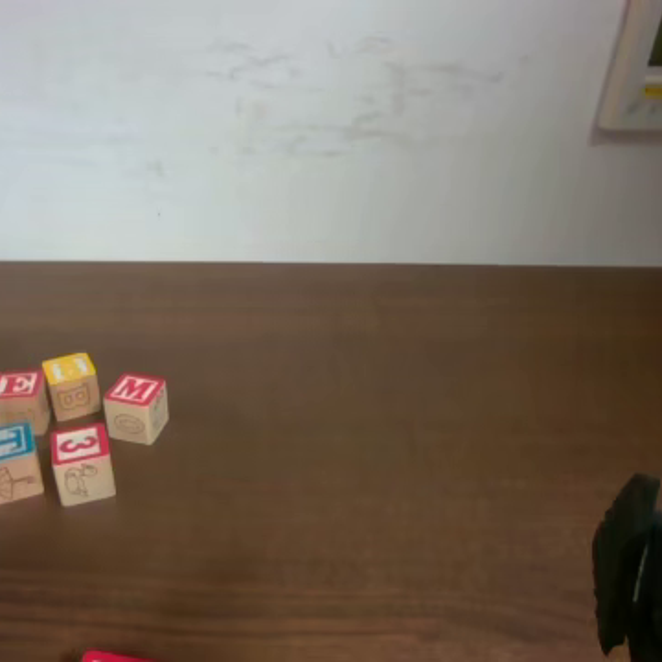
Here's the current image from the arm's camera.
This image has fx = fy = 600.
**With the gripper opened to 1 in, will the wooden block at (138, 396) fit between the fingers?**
no

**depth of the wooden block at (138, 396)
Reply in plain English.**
From the viewpoint of this photo, the wooden block at (138, 396) is 14.5 in away.

